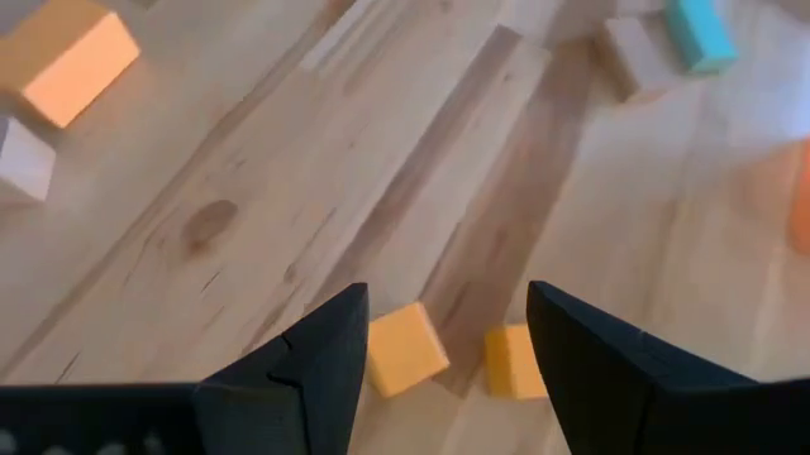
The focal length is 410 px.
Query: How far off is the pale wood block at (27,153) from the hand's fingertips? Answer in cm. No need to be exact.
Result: The distance separating the pale wood block at (27,153) from the fingertips is 21 centimetres.
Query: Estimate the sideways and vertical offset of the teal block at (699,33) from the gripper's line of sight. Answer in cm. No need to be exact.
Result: The end effector points straight at the teal block at (699,33) after shifting 19 centimetres to the right and 9 centimetres up.
